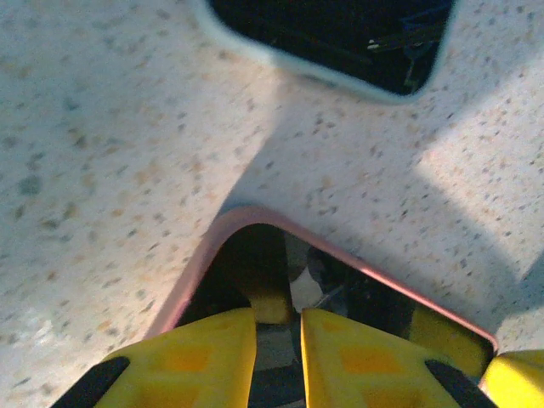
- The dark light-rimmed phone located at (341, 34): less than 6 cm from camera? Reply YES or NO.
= NO
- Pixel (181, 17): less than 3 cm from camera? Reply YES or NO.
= NO
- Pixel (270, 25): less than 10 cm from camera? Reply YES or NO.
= YES
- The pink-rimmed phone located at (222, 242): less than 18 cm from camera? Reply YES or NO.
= YES
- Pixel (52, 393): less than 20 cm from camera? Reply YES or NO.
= YES
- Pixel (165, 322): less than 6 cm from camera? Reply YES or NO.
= NO
